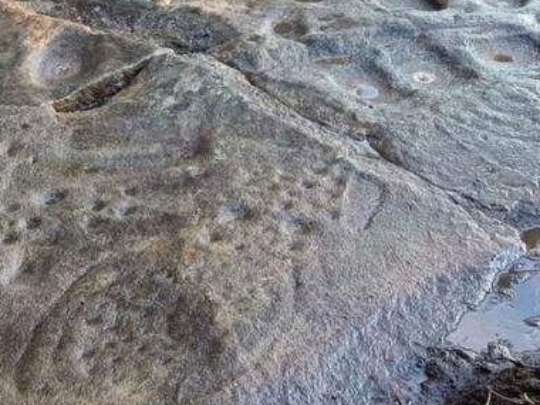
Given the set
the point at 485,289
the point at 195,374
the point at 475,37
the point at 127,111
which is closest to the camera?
the point at 195,374

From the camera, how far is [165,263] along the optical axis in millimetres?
2608

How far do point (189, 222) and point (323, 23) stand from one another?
1.79 meters

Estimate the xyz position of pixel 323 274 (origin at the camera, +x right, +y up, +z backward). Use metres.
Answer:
(0.16, -0.23, -2.62)

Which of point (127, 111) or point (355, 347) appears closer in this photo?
point (355, 347)

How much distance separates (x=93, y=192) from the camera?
9.77 feet

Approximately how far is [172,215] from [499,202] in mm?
1178

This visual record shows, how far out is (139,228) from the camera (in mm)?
2792

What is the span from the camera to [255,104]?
3.47 metres

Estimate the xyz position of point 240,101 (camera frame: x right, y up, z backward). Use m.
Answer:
(-0.13, 0.42, -3.47)

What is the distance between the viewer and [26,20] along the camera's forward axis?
13.8 ft

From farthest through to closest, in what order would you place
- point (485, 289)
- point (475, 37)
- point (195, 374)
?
point (475, 37) > point (485, 289) > point (195, 374)

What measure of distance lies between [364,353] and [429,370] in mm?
195

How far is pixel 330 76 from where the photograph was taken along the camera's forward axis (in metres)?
3.82

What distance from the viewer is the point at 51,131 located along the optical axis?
329cm

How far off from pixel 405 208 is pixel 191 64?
4.26 feet

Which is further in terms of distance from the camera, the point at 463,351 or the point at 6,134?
the point at 6,134

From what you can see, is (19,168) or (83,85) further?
(83,85)

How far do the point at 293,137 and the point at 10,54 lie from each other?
159cm

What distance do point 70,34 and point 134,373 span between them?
2400 millimetres

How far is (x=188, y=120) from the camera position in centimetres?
336

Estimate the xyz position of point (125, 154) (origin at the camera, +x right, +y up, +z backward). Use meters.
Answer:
(-0.56, 0.19, -3.17)

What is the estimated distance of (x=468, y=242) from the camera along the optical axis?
2891 millimetres
